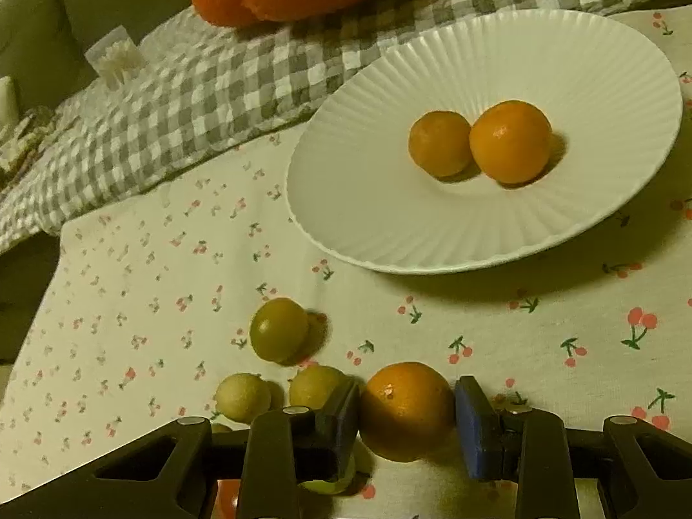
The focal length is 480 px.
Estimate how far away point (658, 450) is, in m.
0.08
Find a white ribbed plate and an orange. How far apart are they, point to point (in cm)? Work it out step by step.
White ribbed plate: at (538, 41), depth ≈ 26.6 cm
Orange: at (407, 412), depth ≈ 12.9 cm
Offset across the image ≈ 19.9 cm
Depth offset = 26.6 - 12.9 = 13.7 cm
Total distance = √(offset across the image² + depth offset²) = √(19.9² + 13.7²) = 24.2 cm
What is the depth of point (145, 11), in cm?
77.7
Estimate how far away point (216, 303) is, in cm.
28.1
